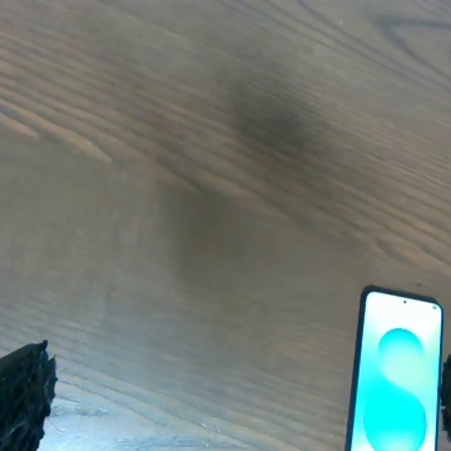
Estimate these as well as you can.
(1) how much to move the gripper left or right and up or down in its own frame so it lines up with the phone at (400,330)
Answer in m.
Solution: Right by 0.126 m / down by 0.158 m.
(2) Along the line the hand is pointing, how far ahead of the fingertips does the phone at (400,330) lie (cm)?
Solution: 19.9 cm.
